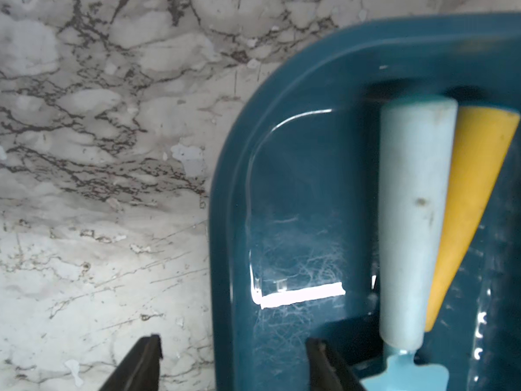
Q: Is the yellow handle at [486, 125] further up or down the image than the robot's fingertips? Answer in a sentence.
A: In the image, the yellow handle at [486, 125] appears further up.
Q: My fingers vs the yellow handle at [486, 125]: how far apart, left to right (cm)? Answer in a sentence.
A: The lateral move that lines the hand up with the yellow handle at [486, 125] is 10.5 cm right.
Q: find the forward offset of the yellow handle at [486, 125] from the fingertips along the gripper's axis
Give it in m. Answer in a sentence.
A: Ignoring sideways offset, the yellow handle at [486, 125] is ahead of the fingertips along the gripper's pointing direction by 0.056 m.
